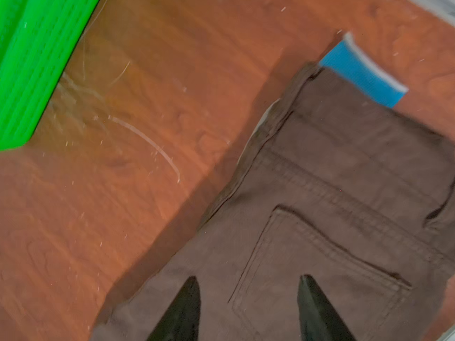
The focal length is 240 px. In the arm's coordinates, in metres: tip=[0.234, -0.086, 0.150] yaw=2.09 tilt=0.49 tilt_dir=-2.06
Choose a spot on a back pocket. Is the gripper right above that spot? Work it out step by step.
Back pocket: at (327, 252)
Going straight down, the gripper lands at: (285, 209)
Gap right in the image ≈ 0.036 m
Gap up in the image ≈ -0.033 m
Image right, in the arm's axes = (cos(yaw), sin(yaw)) = (cos(2.09), sin(2.09)) = (-0.496, 0.868)
Image up, in the arm's axes = (-sin(yaw), cos(yaw)) = (-0.868, -0.496)
Move = gap right × image right + gap up × image up = 0.036 × (-0.496, 0.868) + (-0.033) × (-0.868, -0.496) = (0.011, 0.048) m
Goal = tip + move = (0.234, -0.086) + (0.011, 0.048) = (0.245, -0.038) m
Distance to move = √(0.011² + 0.048²) = 0.049 m
Lined up (within 0.02 m)? 0.049 ≥ 0.02, so no
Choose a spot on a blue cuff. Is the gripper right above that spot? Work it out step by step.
Blue cuff: at (363, 69)
Going straight down, the gripper lands at: (285, 209)
Gap right in the image ≈ 0.065 m
Gap up in the image ≈ 0.115 m
Image right, in the arm's axes = (cos(yaw), sin(yaw)) = (cos(2.09), sin(2.09)) = (-0.496, 0.868)
Image up, in the arm's axes = (-sin(yaw), cos(yaw)) = (-0.868, -0.496)
Move = gap right × image right + gap up × image up = 0.065 × (-0.496, 0.868) + 0.115 × (-0.868, -0.496) = (-0.132, -0.001) m
Goal = tip + move = (0.234, -0.086) + (-0.132, -0.001) = (0.102, -0.087) m
Distance to move = √((-0.132)² + (-0.001)²) = 0.132 m
Lined up (within 0.02 m)? 0.132 ≥ 0.02, so no
